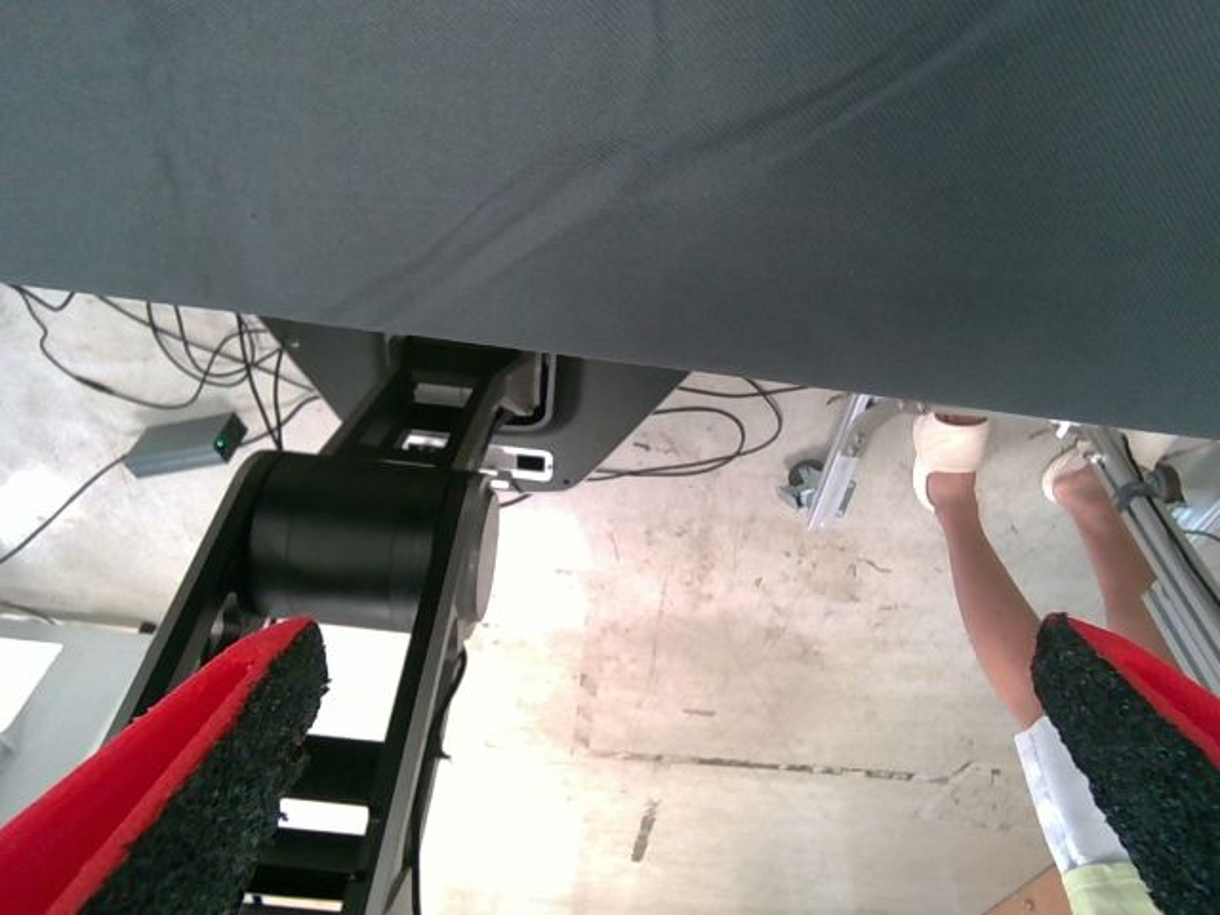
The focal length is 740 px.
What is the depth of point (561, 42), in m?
0.160
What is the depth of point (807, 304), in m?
0.201
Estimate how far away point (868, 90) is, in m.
0.163
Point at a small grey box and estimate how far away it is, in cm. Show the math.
Position in the image: (197, 443)
Endpoints: (129, 455), (245, 434)
Size in pixels = √((245 − 129)² + (455 − 434)²) = 118 px
True size ≈ 23.1 cm
Depth = focal length × true size / size in pixels = 740 × 23.1 / 118 = 144.9 cm
